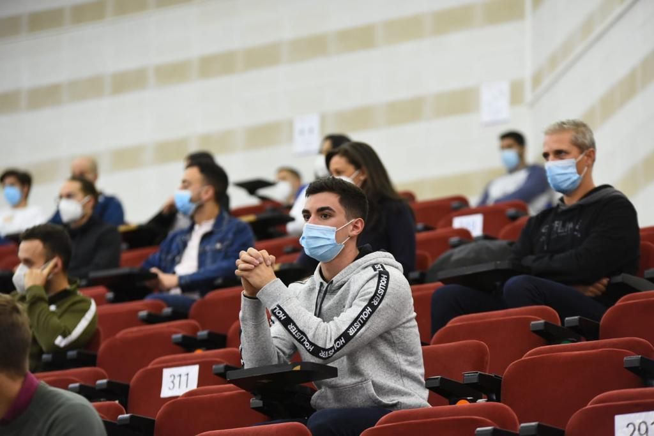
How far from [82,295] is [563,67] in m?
5.99

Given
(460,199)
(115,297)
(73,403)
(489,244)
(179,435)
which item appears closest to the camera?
(73,403)

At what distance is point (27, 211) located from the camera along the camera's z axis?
13.6 m

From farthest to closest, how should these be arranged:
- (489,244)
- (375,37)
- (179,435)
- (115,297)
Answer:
(375,37)
(115,297)
(489,244)
(179,435)

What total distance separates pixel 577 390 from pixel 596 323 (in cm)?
91

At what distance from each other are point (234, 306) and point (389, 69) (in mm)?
7652

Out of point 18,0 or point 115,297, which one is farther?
point 18,0

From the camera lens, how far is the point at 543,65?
14410 mm

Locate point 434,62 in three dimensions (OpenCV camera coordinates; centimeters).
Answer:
(74, -107, 1546)

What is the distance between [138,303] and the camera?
8.82m

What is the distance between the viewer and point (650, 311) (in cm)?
598

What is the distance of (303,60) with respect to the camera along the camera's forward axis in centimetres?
1642

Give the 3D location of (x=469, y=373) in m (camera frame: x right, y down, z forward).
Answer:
(0.34, 0.37, 5.44)

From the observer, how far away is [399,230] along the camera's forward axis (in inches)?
314

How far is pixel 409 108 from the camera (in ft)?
51.0

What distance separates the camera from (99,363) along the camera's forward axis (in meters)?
7.85

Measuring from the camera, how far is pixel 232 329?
7687 mm

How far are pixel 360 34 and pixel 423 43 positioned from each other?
64 centimetres

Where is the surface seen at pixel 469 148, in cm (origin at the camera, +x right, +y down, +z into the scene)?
(95, -46, 1502)

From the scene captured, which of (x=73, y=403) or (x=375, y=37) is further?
(x=375, y=37)

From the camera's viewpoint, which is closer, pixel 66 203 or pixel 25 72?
pixel 66 203

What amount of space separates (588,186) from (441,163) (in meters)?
7.44

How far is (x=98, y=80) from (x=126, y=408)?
10.7 metres
